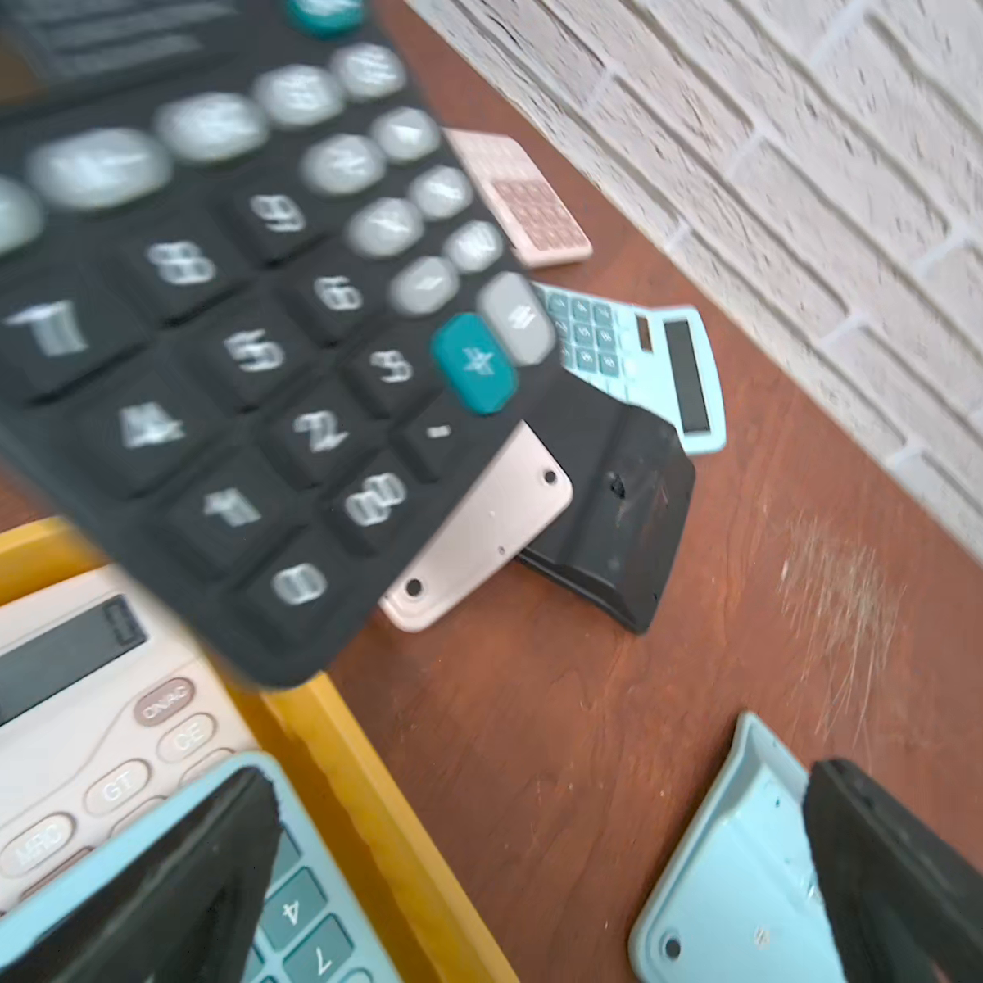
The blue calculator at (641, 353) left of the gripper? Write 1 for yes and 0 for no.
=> 0
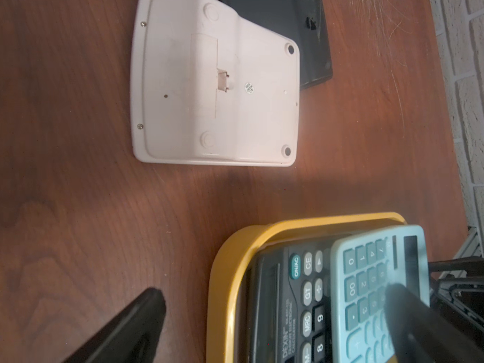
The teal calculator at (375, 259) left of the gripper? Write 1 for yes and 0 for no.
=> 0
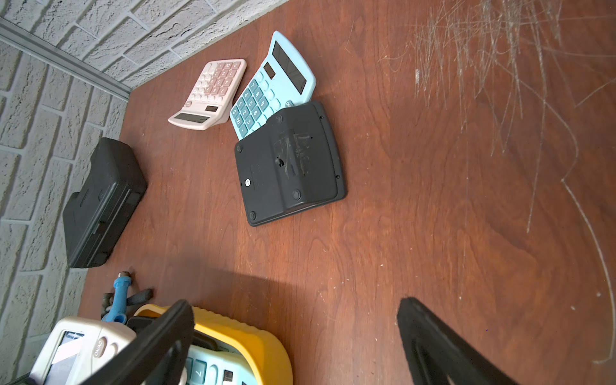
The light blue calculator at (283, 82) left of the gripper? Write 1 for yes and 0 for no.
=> 1
